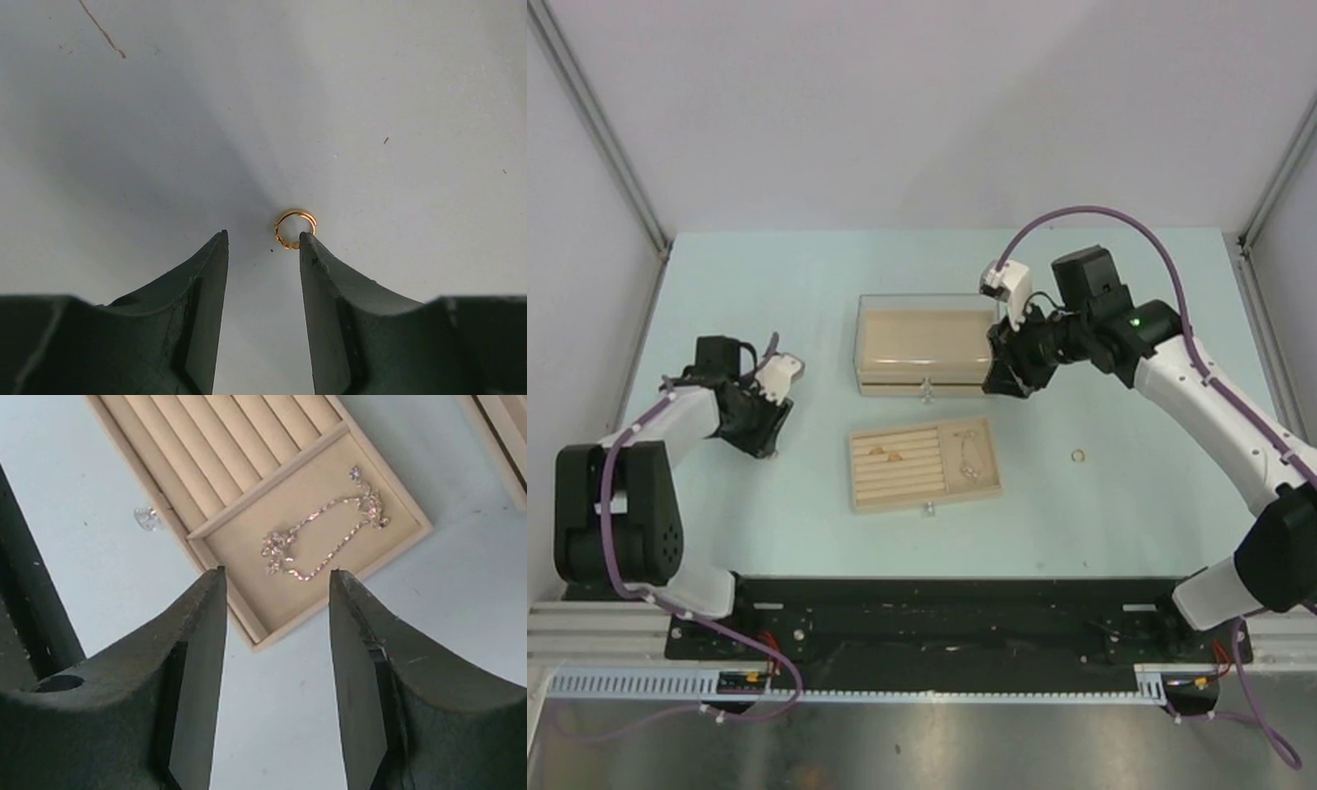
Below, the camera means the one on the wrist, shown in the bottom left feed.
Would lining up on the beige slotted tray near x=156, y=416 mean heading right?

no

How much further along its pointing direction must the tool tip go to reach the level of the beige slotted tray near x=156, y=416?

0.204m.

